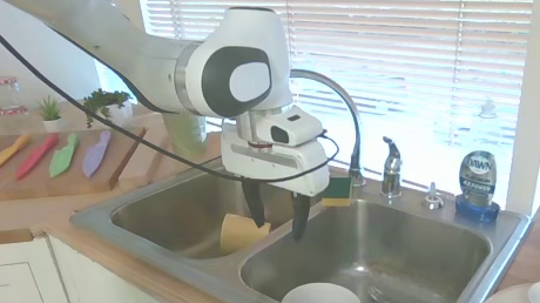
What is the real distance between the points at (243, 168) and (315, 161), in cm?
14.9
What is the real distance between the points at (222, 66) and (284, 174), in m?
0.198
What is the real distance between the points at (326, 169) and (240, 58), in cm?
20.3
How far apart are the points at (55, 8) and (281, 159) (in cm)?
34.4
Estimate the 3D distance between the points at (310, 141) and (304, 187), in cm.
6.8
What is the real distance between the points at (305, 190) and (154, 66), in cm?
25.7
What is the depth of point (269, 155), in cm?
69.0
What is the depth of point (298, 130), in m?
0.632
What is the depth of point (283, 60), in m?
0.627
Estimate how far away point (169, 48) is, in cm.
57.6
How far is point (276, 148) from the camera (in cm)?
65.4
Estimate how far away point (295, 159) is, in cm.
65.8
